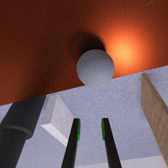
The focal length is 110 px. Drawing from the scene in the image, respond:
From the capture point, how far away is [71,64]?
0.200 metres

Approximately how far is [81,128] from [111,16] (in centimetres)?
224.0

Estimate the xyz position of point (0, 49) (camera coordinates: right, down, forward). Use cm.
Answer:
(-12.7, -5.3, 18.4)

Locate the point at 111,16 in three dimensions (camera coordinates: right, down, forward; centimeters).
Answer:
(3.6, -9.0, 15.0)

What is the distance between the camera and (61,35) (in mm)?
168

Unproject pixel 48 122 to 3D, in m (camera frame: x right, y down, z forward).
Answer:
(-0.381, 0.411, 1.253)

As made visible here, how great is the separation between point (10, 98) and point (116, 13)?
0.263 meters

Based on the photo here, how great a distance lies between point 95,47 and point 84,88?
1316 millimetres

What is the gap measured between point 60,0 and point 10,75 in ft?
0.512

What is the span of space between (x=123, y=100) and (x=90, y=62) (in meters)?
1.625

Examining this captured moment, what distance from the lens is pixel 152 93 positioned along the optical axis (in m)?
1.099

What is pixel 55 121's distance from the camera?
134.0 centimetres

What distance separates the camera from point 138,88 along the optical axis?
58.26 inches

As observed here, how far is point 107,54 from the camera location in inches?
6.14

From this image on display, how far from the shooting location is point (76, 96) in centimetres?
159.2

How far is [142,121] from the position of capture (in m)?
2.043

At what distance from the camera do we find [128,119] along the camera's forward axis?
197.8cm
